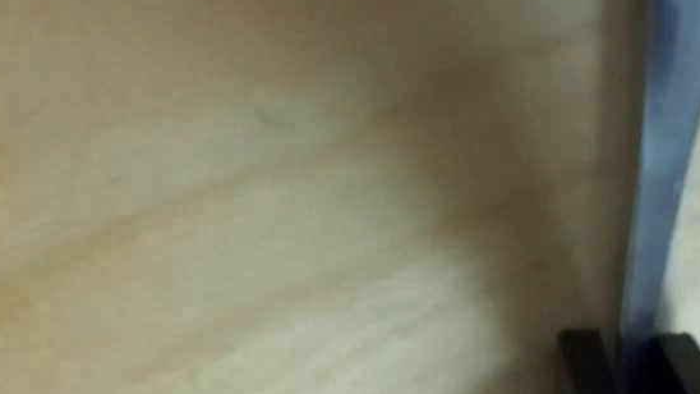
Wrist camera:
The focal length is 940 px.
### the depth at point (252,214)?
16.9 centimetres

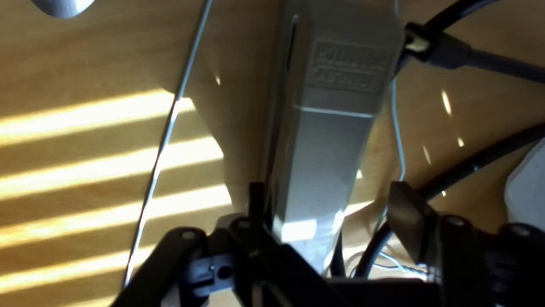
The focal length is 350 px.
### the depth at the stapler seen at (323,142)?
12.9 centimetres

